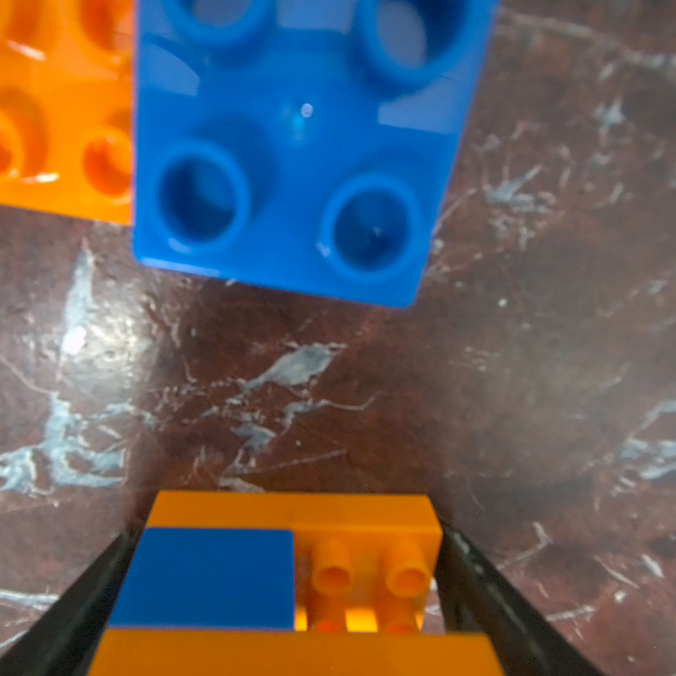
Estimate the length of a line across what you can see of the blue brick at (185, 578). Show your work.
Physical span ≈ 3.1 cm
Edges: (126, 577), (294, 580)
Span in pixels = sqrt((294 - 126)^2 + (580 - 577)^2) = 168 px
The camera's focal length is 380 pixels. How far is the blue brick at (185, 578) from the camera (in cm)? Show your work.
Distance = focal length * physical span / span in pixels = 380 * 3.1 / 168 = 7.0 cm
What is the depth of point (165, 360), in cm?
7.8
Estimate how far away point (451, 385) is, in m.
0.080
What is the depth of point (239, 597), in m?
0.067
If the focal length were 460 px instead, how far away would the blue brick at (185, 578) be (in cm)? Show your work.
Distance = focal length * physical span / span in pixels = 460 * 3.1 / 168 = 8.5 cm
